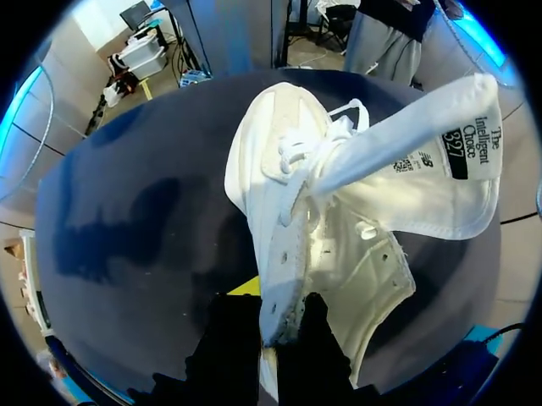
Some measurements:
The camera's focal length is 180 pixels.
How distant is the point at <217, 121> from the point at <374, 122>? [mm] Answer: roughly 234 millimetres
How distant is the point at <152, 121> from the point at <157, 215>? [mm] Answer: roughly 164 millimetres
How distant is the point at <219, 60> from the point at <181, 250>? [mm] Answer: roughly 603 millimetres
